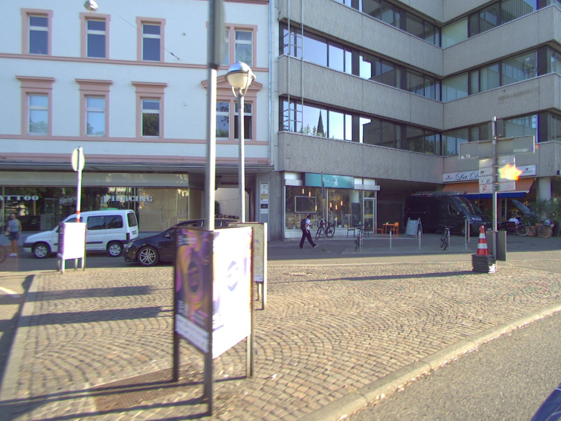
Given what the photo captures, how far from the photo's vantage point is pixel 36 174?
57.1 ft

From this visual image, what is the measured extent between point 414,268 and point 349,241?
889 centimetres

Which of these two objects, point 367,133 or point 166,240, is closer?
point 166,240

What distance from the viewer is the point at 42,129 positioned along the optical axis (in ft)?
58.9

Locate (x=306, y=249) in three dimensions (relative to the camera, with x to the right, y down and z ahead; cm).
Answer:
(113, 165, 1596)

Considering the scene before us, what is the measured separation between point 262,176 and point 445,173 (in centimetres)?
1535

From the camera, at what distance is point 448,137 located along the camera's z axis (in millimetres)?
27962

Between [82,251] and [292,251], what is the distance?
26.9ft

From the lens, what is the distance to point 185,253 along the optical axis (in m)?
11.4

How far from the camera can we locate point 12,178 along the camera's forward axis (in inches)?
680

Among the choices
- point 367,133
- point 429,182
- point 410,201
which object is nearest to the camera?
point 410,201

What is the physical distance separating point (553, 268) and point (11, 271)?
48.5 ft

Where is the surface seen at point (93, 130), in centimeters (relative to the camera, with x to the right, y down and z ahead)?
(-949, -392, 1825)

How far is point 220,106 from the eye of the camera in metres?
2.76

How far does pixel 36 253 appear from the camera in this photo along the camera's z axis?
44.6 ft

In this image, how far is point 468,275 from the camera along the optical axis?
8.50 meters

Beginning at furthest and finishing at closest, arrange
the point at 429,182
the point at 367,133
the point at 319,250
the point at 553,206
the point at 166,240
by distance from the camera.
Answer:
the point at 367,133
the point at 429,182
the point at 553,206
the point at 319,250
the point at 166,240

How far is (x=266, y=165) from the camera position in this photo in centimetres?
1774

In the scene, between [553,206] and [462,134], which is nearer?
[553,206]

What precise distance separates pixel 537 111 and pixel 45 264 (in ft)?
90.1

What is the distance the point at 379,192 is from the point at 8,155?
75.8ft

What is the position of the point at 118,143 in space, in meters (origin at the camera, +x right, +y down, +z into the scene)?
(-8.19, -3.25, 18.20)

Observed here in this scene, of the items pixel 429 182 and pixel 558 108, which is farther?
pixel 429 182
